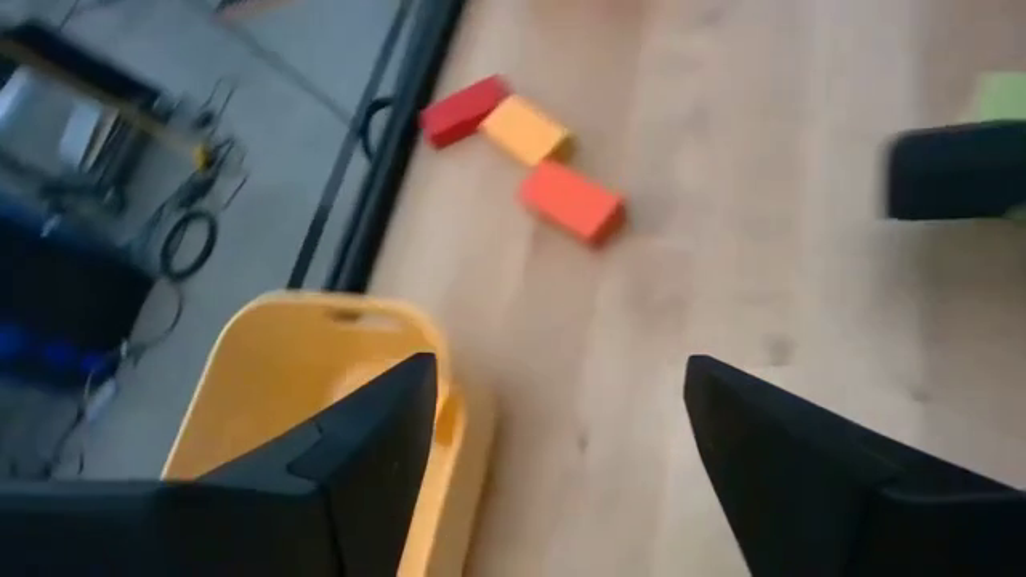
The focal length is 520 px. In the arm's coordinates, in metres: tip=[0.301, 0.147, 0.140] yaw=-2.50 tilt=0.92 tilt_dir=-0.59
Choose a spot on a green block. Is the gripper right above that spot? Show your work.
Green block: pixel (1002, 85)
Where the gripper would land: (676, 481)
Offset right in the image: about 0.160 m
Offset up in the image: about 0.146 m
Image right, in the arm's axes = (cos(yaw), sin(yaw)) = (cos(-2.50), sin(-2.50)) = (-0.801, -0.598)
Image up, in the arm's axes = (-sin(yaw), cos(yaw)) = (0.598, -0.801)
Move = offset right * image right + offset up * image up = 0.160 * (-0.801, -0.598) + 0.146 * (0.598, -0.801) = (-0.041, -0.213) m
Goal = tip + move = (0.301, 0.147) + (-0.041, -0.213) = (0.260, -0.066) m
Length of the move = sqrt((-0.041)^2 + (-0.213)^2) = 0.217 m
Lined up (within 0.02 m)? 0.217 >= 0.02, so no
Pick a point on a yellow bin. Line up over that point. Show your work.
Yellow bin: pixel (308, 343)
Where the gripper would land: (676, 481)
Offset right in the image: about -0.182 m
Offset up in the image: about 0.079 m
Image right, in the arm's axes = (cos(yaw), sin(yaw)) = (cos(-2.50), sin(-2.50)) = (-0.801, -0.598)
Image up, in the arm's axes = (-sin(yaw), cos(yaw)) = (0.598, -0.801)
Move = offset right * image right + offset up * image up = -0.182 * (-0.801, -0.598) + 0.079 * (0.598, -0.801) = (0.193, 0.046) m
Goal = tip + move = (0.301, 0.147) + (0.193, 0.046) = (0.494, 0.193) m
Length of the move = sqrt(0.193^2 + 0.046^2) = 0.198 m
Lined up to begin with (within 0.02 m)? 0.198 >= 0.02, so no
